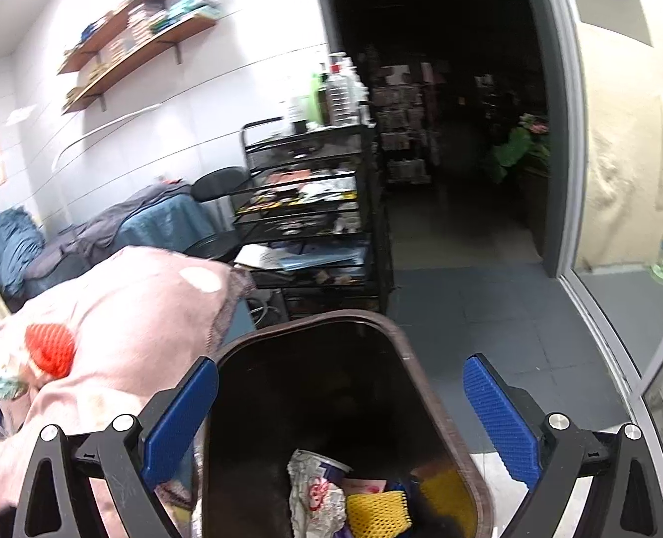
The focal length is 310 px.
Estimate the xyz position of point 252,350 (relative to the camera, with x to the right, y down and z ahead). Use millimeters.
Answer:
(-90, 91, 327)

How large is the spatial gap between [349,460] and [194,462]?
33.0 centimetres

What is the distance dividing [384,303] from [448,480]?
2.867 feet

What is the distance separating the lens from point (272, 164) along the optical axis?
837mm

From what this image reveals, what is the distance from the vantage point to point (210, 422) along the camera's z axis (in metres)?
0.241

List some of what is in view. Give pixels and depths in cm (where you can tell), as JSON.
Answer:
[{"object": "yellow foam net", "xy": [377, 514]}, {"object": "crumpled wrapper", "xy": [315, 504], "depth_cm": 29.3}, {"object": "brown bin", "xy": [434, 430], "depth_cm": 20.8}]

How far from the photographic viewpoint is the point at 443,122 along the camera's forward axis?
2738mm

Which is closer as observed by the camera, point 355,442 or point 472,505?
point 472,505

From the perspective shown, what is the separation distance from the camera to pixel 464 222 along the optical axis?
2110mm

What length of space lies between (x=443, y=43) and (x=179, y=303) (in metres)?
3.019

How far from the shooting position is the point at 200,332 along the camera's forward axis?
35.9 cm

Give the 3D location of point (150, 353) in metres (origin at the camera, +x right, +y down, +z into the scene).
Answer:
(-0.191, 0.088, 0.273)

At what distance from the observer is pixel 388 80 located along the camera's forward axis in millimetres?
2668

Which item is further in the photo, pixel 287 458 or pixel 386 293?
pixel 386 293

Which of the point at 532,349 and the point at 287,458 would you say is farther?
the point at 532,349

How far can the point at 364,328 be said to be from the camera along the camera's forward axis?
1.078 feet

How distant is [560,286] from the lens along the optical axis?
1.225 metres

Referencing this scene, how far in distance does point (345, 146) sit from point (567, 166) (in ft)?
3.353
